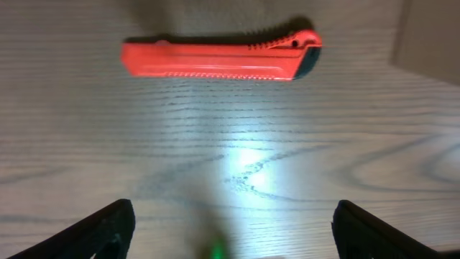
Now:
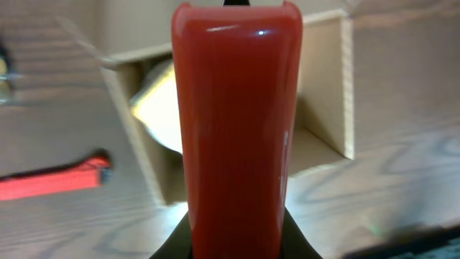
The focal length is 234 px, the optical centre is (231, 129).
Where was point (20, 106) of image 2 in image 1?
out of view
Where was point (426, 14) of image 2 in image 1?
out of view
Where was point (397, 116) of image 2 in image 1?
out of view
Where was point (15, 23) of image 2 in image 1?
out of view
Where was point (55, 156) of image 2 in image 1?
[233, 16]
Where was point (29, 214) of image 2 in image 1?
[159, 110]
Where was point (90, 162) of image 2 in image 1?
[294, 35]
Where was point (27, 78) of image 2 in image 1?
out of view
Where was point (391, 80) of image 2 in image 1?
out of view
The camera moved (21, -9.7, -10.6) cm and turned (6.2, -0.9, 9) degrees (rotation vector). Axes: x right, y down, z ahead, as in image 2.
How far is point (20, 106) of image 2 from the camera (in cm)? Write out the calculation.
In image 1: out of view, so can't triangulate
Depth by eye ~ 26.2 cm
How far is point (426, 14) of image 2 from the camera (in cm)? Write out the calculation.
In image 1: out of view, so can't triangulate
Depth by eye ~ 29.3 cm
